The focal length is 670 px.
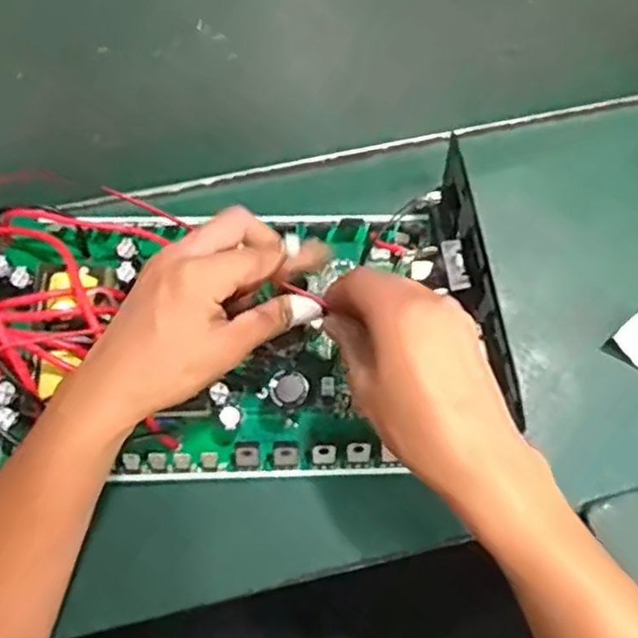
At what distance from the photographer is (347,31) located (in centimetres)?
76.3

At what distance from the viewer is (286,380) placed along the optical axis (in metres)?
0.41

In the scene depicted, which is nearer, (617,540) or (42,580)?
(42,580)

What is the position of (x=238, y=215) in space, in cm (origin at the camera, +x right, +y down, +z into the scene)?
(-4.5, -6.0, 38.2)

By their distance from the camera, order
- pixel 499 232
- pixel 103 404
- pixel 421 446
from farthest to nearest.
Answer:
pixel 499 232, pixel 103 404, pixel 421 446

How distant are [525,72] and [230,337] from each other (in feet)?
1.95

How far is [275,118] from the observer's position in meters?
0.79

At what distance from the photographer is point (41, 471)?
0.36m

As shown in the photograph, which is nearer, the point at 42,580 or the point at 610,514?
the point at 42,580

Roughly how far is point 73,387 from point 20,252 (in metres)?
0.17

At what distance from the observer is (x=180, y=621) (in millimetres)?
640

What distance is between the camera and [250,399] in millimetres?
451

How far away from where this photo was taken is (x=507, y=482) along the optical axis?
320mm

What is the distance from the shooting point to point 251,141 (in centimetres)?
79.5

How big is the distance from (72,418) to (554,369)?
308 mm

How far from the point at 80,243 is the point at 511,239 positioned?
308mm

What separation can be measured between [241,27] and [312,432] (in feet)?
1.60

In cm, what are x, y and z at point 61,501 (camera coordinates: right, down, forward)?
(-13.6, 9.6, 36.5)

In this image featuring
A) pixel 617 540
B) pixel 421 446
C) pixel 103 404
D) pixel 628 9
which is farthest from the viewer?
pixel 628 9

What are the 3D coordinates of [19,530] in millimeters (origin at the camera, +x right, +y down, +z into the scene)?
(-157, 111, 366)

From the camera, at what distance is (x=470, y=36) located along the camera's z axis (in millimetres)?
777

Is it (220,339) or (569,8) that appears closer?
(220,339)

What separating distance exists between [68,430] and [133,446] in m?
0.07
